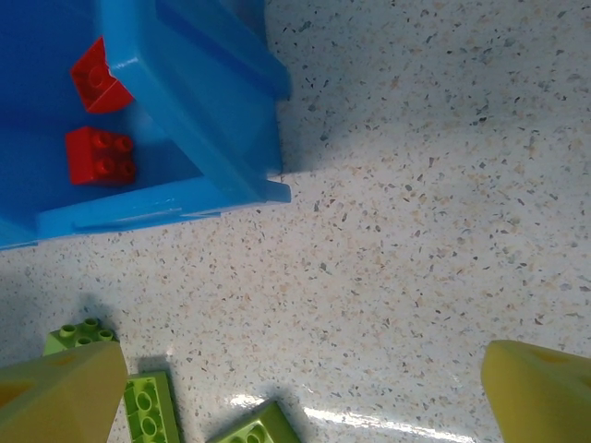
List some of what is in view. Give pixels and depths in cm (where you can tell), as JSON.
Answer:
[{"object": "tray", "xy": [212, 101]}, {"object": "tabletop", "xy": [416, 231], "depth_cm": 17.3}]

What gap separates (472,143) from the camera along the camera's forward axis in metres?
0.162

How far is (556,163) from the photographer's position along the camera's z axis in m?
0.150

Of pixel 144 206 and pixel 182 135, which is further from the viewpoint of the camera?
pixel 144 206

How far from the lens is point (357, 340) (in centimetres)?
18.6

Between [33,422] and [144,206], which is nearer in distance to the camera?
[33,422]

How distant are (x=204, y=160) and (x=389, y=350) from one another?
12.8cm

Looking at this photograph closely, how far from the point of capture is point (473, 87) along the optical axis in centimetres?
16.1

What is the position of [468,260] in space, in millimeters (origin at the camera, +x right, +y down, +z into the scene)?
(78, 16, 164)

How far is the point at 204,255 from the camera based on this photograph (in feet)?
0.728

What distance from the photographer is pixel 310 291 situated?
7.68 inches

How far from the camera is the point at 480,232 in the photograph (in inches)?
6.38

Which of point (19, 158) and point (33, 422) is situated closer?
point (33, 422)

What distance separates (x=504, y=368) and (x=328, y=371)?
4.80 inches

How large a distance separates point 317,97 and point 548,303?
145 millimetres

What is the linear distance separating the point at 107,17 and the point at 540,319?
19.1cm

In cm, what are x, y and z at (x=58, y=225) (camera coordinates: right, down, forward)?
(-12.7, 0.0, 19.1)

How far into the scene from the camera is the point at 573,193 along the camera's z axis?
0.486 ft
